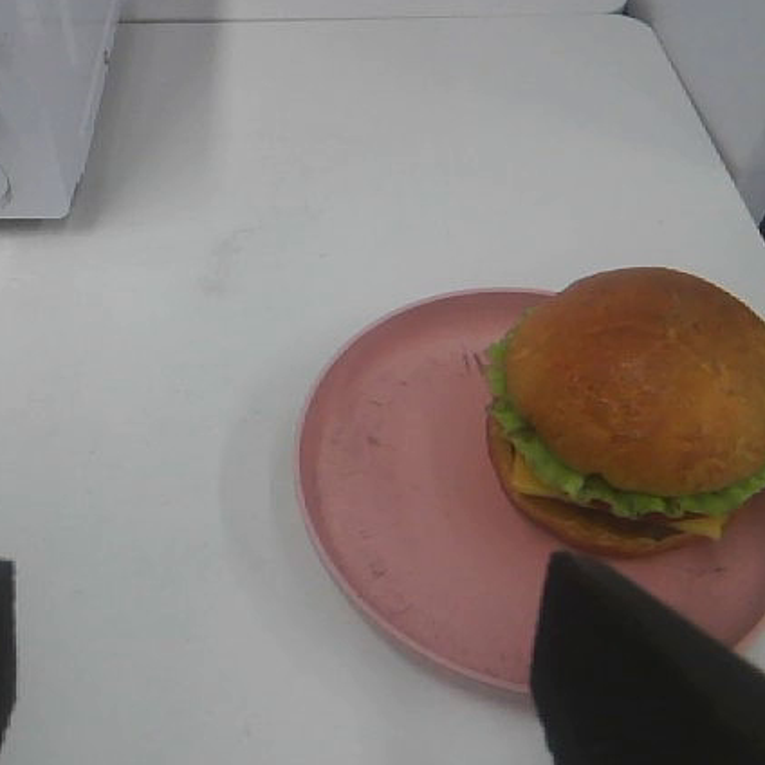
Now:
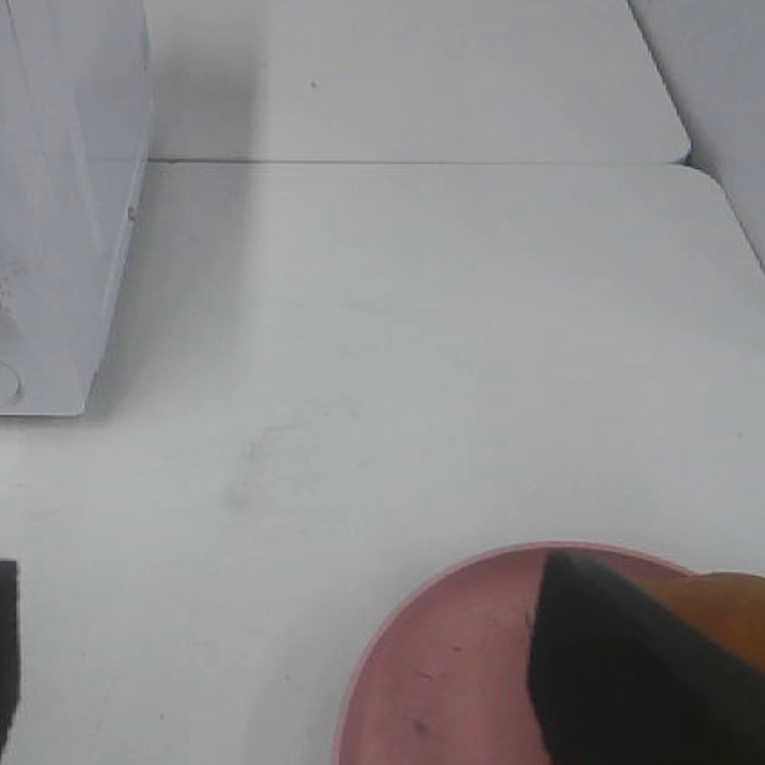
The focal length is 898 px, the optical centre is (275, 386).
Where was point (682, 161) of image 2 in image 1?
[619, 11]
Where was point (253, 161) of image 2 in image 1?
[219, 20]
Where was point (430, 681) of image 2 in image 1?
[380, 410]
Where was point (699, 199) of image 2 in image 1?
[633, 41]
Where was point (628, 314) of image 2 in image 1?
[565, 134]
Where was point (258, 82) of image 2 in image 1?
out of view
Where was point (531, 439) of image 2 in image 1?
[474, 232]
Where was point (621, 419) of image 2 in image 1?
[555, 214]
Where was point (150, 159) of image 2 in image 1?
[123, 18]
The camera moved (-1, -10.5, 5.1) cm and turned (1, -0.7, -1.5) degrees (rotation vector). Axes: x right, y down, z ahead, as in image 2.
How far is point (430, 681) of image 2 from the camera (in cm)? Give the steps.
Same point in image 1: (380, 410)
Lens distortion: small
Without the rotation = (380, 410) rotated by (-1, 0.7, 1.5) degrees = (390, 429)
Shift in y = 429 − 681 = -252 px
Pixels from centre = 429 − 386 = 43 px
Depth = (focal length × move down − pixels from centre × move ahead) ÷ shift = (898 × (-10.5) − 43 × 5.1) ÷ (-252) = (-9429 − 219.3) ÷ (-252) = -9648.3 ÷ (-252) = 38.3 cm
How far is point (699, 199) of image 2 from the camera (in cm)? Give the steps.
Same point in image 1: (633, 41)
Lens distortion: small
Without the rotation = (633, 41) rotated by (-1, 0.7, 1.5) degrees = (652, 67)
Shift in y = 67 − 199 = -132 px
Pixels from centre = 67 − 386 = -319 px
Depth = (focal length × move down − pixels from centre × move ahead) ÷ shift = (898 × (-10.5) − (-319) × 5.1) ÷ (-132) = (-9429 − (-1626.9)) ÷ (-132) = -7802.1 ÷ (-132) = 59.1 cm
